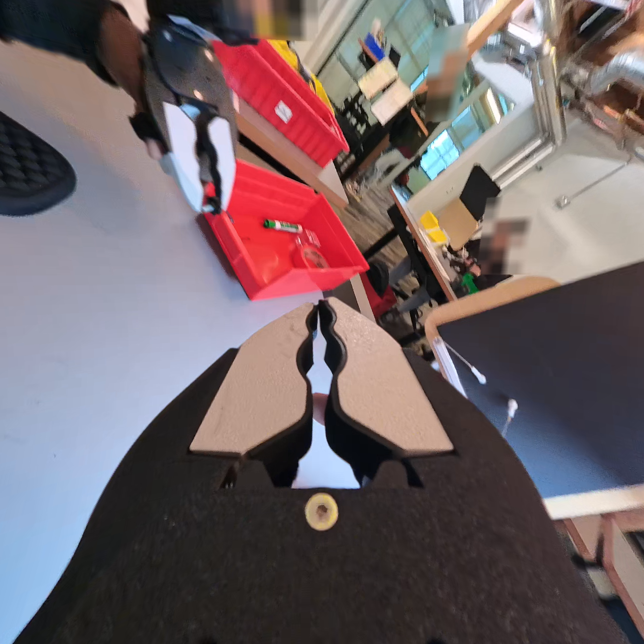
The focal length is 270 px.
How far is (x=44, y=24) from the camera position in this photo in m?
0.259

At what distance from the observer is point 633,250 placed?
3.306m

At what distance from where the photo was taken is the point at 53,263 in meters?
0.272

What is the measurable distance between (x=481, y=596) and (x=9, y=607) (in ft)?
0.918

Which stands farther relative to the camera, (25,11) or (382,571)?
(25,11)

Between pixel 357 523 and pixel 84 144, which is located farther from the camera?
pixel 84 144

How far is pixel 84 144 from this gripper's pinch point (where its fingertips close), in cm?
45.6

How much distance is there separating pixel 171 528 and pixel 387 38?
7184mm

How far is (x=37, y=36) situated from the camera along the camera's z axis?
0.866 ft

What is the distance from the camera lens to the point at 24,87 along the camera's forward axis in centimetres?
34.7

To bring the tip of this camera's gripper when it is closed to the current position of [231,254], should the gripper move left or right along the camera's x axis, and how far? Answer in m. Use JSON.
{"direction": "left", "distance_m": 0.139}

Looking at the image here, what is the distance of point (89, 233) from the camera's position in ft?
1.027

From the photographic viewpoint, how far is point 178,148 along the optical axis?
0.264 meters

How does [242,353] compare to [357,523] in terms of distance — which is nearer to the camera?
[357,523]

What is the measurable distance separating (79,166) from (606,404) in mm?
768

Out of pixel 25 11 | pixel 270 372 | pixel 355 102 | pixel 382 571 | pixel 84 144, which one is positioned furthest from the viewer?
pixel 355 102

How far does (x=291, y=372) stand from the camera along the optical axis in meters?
0.085

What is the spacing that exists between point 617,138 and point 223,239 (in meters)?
5.368

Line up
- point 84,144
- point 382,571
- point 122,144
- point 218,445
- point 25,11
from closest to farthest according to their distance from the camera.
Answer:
point 382,571 < point 218,445 < point 25,11 < point 84,144 < point 122,144

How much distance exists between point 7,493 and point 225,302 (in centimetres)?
27.2

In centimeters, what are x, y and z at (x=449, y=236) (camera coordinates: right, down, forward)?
(98.4, -66.1, 208.3)

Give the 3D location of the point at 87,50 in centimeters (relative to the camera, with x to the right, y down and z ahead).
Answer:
(-23.8, -27.4, 27.3)

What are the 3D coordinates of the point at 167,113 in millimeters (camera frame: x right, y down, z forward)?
(-143, -194, 251)

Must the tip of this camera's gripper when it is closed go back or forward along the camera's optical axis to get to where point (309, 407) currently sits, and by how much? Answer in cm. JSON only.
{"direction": "back", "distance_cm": 6.9}

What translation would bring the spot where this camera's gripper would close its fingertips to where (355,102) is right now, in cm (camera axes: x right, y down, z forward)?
(40.9, -270.6, 319.2)

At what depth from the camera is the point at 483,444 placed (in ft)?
0.212

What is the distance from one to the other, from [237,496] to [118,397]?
0.270m
